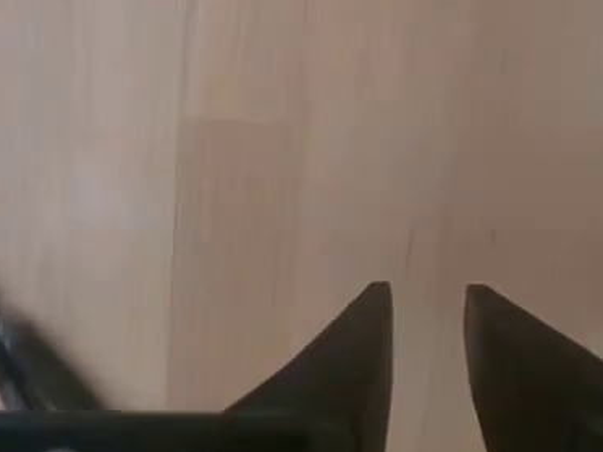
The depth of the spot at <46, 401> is 205 millimetres.
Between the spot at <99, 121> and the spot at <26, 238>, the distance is 56 millimetres.
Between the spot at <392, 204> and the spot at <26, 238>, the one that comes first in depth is the spot at <392, 204>.
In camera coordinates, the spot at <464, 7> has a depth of 141 millimetres.
